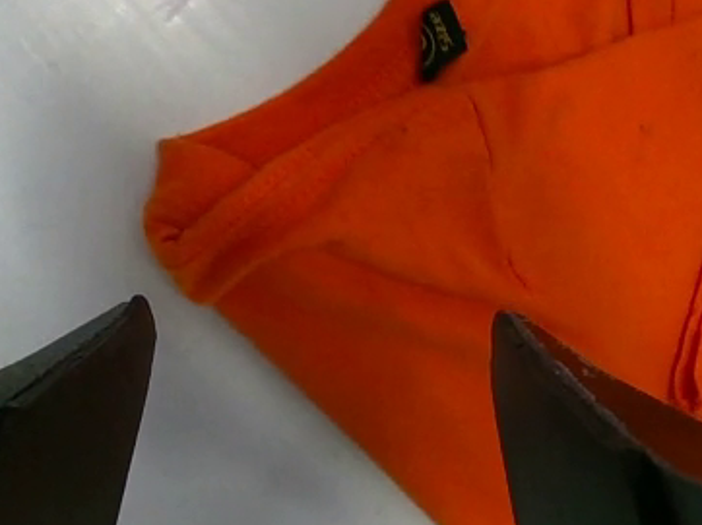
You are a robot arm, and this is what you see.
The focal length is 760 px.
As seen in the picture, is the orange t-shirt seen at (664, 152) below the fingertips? no
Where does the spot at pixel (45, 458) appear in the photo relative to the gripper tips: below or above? below
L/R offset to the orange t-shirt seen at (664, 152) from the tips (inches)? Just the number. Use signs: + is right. +4
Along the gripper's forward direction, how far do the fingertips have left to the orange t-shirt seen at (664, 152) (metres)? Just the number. 0.10
